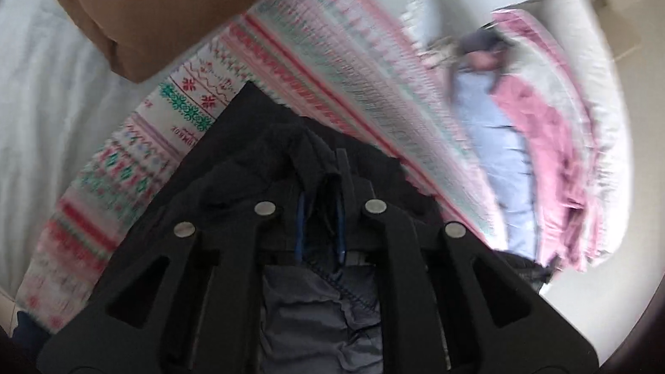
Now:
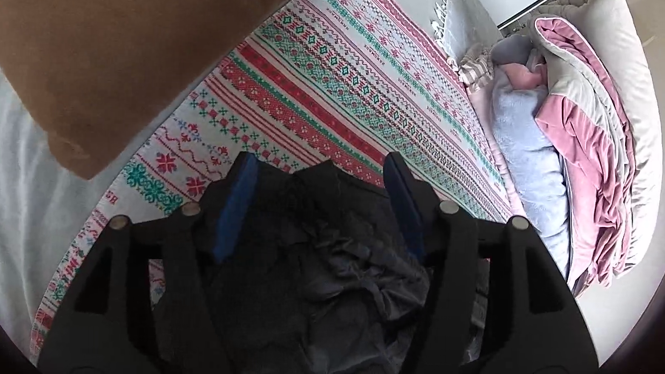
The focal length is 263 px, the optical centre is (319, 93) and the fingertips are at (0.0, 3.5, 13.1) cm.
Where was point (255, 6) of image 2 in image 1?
out of view
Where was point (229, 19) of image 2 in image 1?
out of view
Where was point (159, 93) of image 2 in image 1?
[187, 36]
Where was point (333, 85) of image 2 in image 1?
[309, 50]
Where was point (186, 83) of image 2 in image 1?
[205, 33]
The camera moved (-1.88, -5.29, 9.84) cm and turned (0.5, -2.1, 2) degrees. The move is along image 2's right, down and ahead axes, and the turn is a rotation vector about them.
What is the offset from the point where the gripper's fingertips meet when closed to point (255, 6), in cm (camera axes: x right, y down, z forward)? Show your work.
In image 1: out of view, so can't triangulate
Depth ~ 19.5 cm
Right of the camera ~ -5.0 cm
Down from the camera ~ -6.9 cm
Offset = (right, down, depth) - fingertips = (-5.0, -6.9, 19.5) - (0.0, 3.5, 13.1) = (-5.0, -10.4, 6.4) cm
Would closing now pinch that exact spot? no
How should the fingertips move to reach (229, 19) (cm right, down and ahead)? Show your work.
In image 1: out of view, so can't triangulate
Depth ~ 17.7 cm
Right of the camera ~ -6.5 cm
Down from the camera ~ -5.3 cm
Offset = (right, down, depth) - fingertips = (-6.5, -5.3, 17.7) - (0.0, 3.5, 13.1) = (-6.5, -8.8, 4.6) cm
Would closing now pinch that exact spot? no
